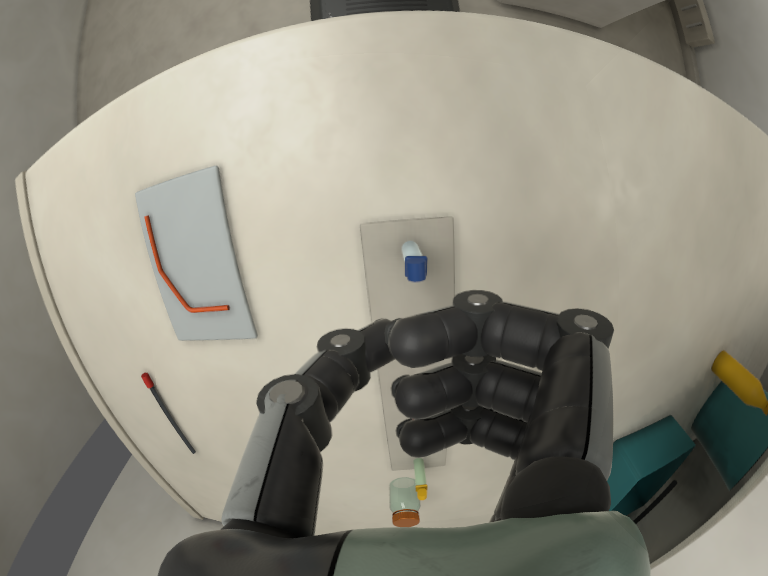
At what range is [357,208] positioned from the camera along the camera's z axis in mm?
304

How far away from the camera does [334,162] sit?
0.935ft

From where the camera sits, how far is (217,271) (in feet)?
1.05

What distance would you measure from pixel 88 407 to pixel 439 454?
1.92 m

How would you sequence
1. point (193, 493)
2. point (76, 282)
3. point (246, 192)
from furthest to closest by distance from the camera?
1. point (193, 493)
2. point (76, 282)
3. point (246, 192)

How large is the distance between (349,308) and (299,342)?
0.275 feet

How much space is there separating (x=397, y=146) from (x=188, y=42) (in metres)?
1.48

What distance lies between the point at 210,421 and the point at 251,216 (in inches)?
15.18

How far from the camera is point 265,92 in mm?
251

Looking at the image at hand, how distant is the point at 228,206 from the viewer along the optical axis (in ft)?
0.98

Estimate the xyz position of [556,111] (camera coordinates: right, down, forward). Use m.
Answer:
(0.195, -0.199, 0.257)

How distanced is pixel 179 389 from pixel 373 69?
1.800ft

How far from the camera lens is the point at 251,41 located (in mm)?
224

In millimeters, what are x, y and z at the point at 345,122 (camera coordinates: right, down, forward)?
(-39, -167, 269)

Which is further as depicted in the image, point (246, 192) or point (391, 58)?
point (246, 192)

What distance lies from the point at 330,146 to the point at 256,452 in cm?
28.5

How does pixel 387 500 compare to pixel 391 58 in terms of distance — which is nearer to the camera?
pixel 391 58

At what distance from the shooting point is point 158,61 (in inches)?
33.78

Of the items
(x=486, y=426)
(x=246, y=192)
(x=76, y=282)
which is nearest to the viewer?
(x=486, y=426)

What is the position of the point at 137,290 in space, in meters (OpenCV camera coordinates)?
(-0.366, 0.004, 0.338)

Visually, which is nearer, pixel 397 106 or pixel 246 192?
pixel 397 106

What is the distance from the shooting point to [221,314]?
0.34 meters

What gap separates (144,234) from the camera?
0.980 ft
